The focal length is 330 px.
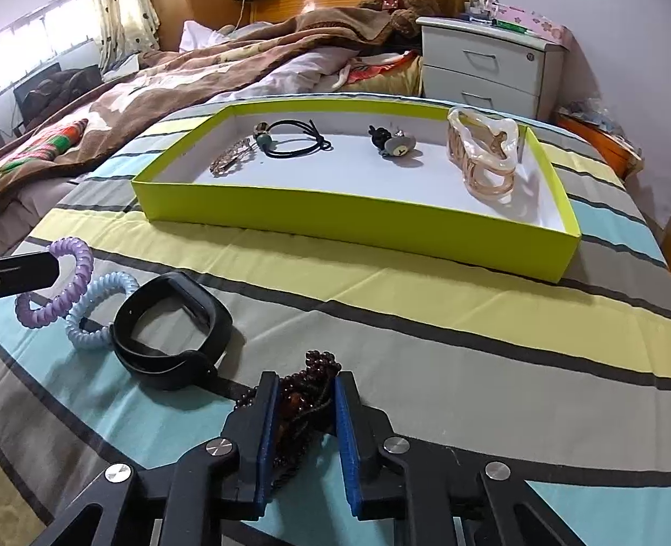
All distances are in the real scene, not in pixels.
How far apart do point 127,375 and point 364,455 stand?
12.1 cm

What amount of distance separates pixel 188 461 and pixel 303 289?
0.106 m

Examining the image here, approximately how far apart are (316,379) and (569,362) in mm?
116

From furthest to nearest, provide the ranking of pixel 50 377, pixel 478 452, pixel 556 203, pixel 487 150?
pixel 487 150 > pixel 556 203 > pixel 50 377 > pixel 478 452

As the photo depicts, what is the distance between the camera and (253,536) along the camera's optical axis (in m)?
0.085

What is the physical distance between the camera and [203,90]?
681 millimetres

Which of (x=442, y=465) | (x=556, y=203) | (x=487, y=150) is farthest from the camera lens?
(x=487, y=150)

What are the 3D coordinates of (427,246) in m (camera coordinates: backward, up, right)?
(-0.165, 0.014, 0.047)

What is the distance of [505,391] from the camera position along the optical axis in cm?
11.8

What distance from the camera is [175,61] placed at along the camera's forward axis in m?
1.218

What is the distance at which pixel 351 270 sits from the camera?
0.167m

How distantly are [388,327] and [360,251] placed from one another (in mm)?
49

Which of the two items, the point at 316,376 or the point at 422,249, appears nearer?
the point at 316,376

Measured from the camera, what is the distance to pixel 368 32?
3.010 feet

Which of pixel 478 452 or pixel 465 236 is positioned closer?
pixel 478 452

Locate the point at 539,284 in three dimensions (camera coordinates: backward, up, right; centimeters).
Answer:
(-15.4, -0.4, 11.0)

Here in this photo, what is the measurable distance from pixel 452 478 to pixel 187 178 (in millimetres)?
265

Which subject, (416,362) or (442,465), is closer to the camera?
(442,465)

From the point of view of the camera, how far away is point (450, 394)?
12.0cm

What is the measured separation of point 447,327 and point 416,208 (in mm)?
55

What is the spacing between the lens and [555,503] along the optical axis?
82mm

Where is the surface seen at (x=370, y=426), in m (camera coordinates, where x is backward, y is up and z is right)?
(-0.083, -0.041, 0.010)

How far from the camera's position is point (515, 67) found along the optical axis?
0.689 m
